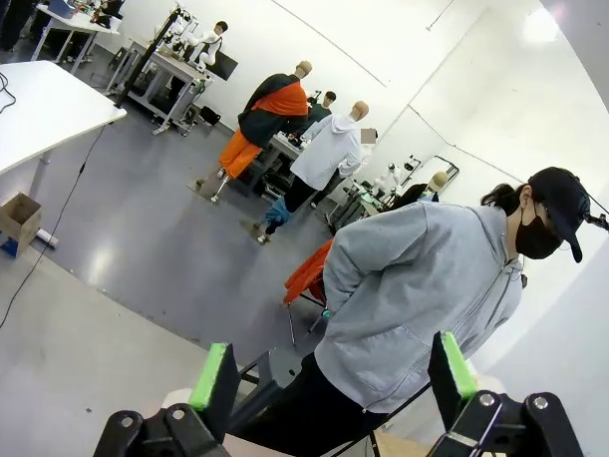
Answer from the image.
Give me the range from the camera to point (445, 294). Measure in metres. 0.796 metres.
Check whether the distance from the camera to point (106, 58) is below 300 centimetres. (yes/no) No.
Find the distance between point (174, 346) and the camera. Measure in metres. 1.748 metres.
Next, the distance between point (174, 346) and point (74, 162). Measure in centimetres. 175.3 centimetres.
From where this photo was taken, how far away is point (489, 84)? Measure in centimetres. 546.0 centimetres.
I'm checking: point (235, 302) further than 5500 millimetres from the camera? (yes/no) No.
